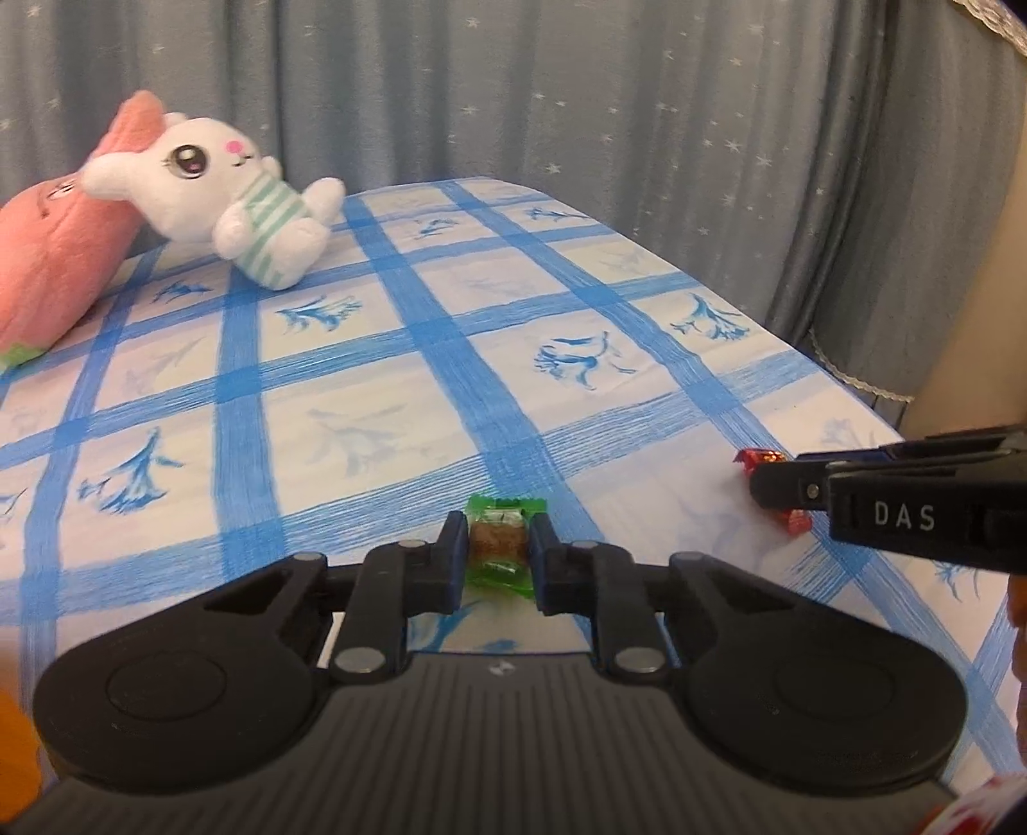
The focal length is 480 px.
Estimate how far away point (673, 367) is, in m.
0.26
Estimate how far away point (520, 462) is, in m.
0.20
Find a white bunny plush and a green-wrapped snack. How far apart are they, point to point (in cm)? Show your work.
White bunny plush: pixel (201, 184), depth: about 23.5 cm
Green-wrapped snack: pixel (497, 561), depth: about 14.0 cm
Offset in the image plane: about 26.5 cm
Depth offset = 23.5 - 14.0 = 9.5 cm
Straight-line distance = sqrt(offset in the image plane^2 + depth offset^2) = sqrt(26.5^2 + 9.5^2) = 28.2 cm
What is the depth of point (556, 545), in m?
0.11
